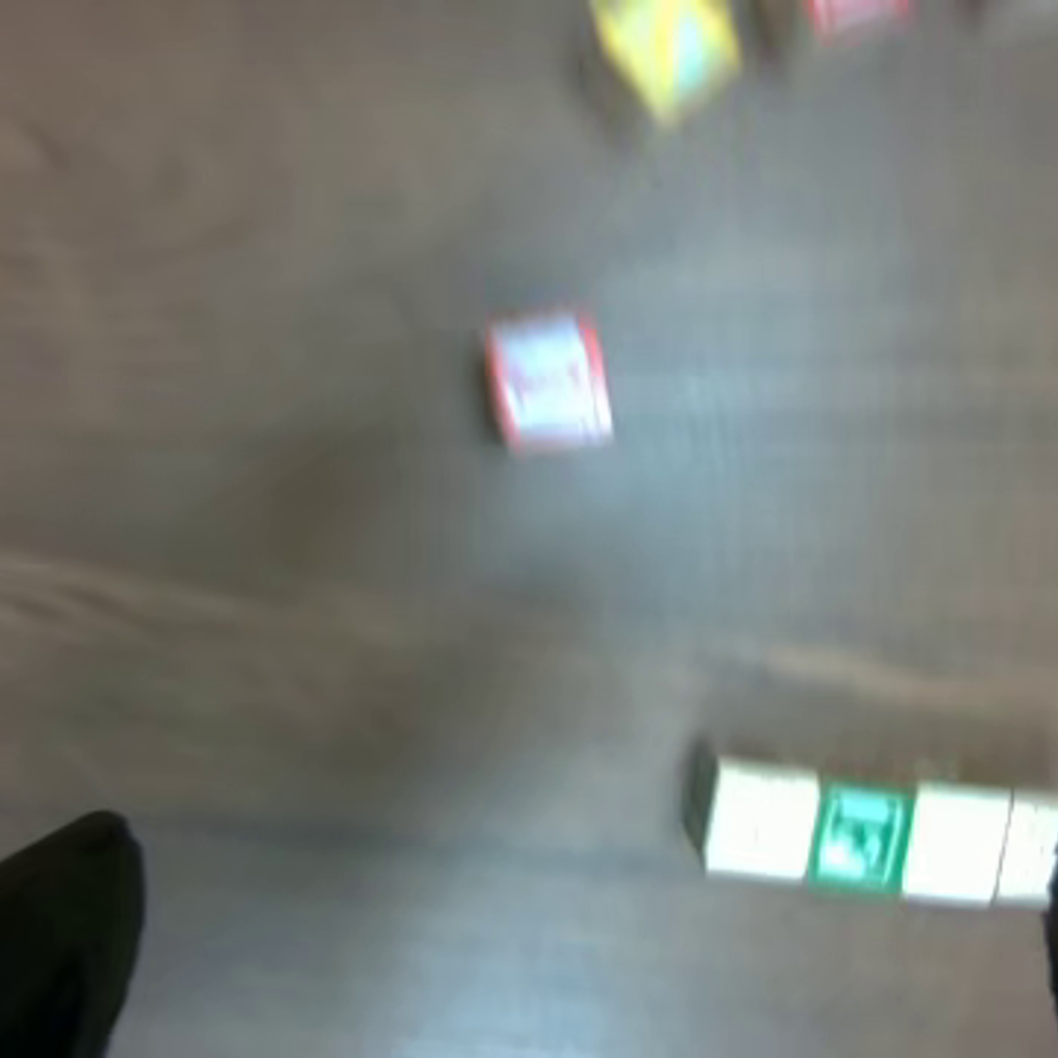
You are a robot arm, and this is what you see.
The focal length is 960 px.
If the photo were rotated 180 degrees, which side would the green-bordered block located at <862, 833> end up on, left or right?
left
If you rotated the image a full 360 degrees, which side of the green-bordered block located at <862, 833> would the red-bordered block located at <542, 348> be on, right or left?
left
